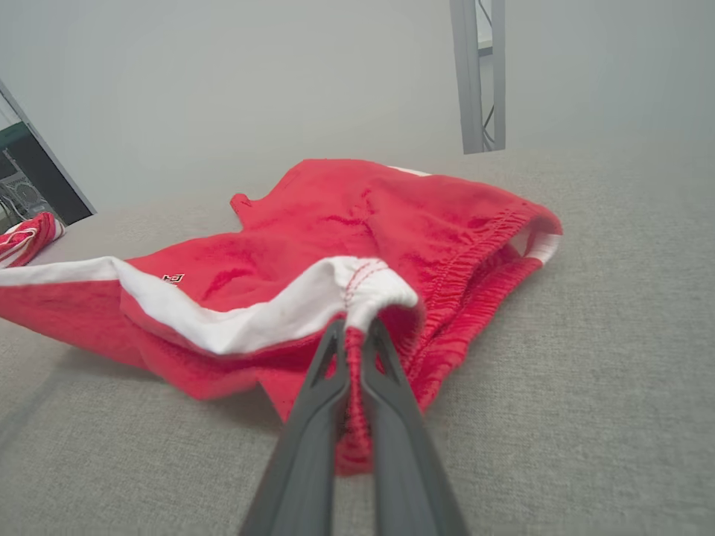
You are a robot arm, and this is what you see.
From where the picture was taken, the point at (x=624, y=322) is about 16.5 centimetres away.
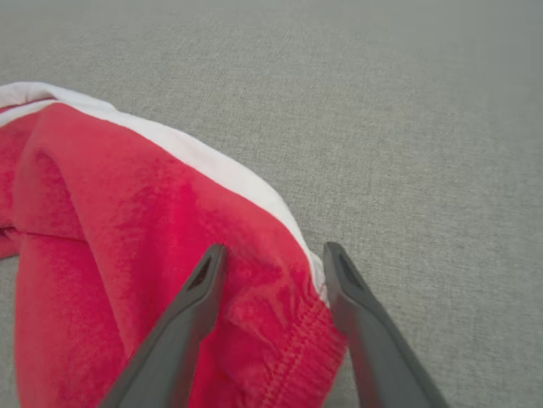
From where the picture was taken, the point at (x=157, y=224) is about 11.1 centimetres away.
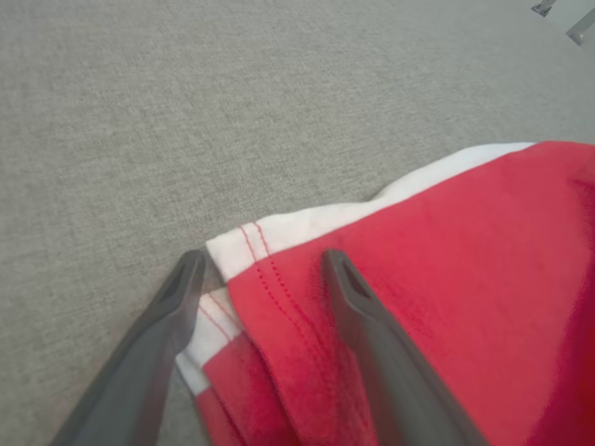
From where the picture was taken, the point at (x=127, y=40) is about 13.2 centimetres away.
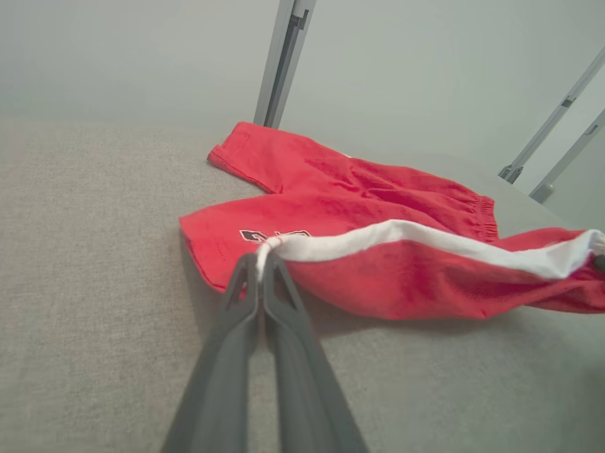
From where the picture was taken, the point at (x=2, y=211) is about 18.6 centimetres away.
